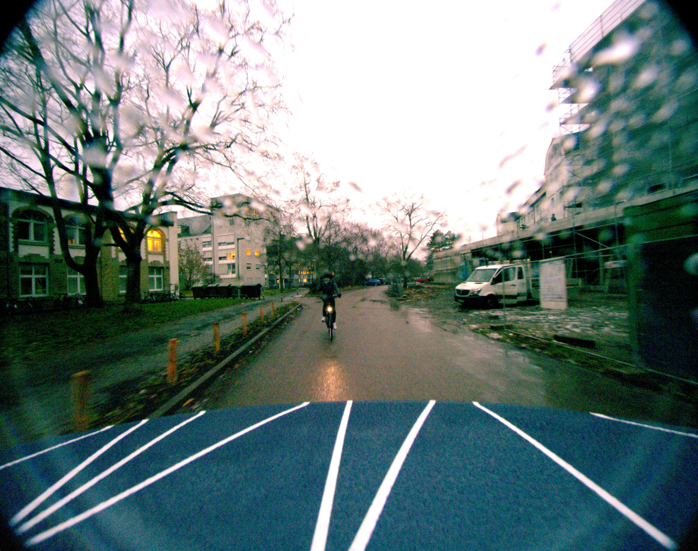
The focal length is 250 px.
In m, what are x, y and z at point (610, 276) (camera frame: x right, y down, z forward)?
(4.19, -0.03, 3.96)

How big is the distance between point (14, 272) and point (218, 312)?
14.8m

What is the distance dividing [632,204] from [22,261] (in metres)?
38.8

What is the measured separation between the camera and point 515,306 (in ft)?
44.6

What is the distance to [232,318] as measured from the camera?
10.1 meters

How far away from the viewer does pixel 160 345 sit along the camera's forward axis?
620 centimetres

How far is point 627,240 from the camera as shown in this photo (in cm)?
477

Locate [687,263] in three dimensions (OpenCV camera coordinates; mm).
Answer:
(4151, -185, 3014)

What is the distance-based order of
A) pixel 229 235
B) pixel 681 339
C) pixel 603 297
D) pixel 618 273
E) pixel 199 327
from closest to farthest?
pixel 681 339 < pixel 618 273 < pixel 603 297 < pixel 199 327 < pixel 229 235

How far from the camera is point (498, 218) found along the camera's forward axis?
79.4m

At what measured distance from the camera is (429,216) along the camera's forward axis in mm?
21942

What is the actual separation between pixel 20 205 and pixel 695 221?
2914cm

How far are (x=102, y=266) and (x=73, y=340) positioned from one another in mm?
17043

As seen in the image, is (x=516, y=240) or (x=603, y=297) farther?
(x=516, y=240)

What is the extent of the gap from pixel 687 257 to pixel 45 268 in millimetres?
29598

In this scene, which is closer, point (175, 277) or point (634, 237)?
point (634, 237)

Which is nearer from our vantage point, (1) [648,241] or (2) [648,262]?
(2) [648,262]

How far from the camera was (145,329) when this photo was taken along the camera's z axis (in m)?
8.29

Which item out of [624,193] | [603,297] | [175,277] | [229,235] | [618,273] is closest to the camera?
[618,273]

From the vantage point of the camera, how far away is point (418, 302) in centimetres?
1686

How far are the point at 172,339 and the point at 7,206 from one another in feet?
63.2

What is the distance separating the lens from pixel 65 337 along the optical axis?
7.18 meters

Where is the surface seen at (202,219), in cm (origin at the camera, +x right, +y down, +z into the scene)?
(-852, -340, 1411)
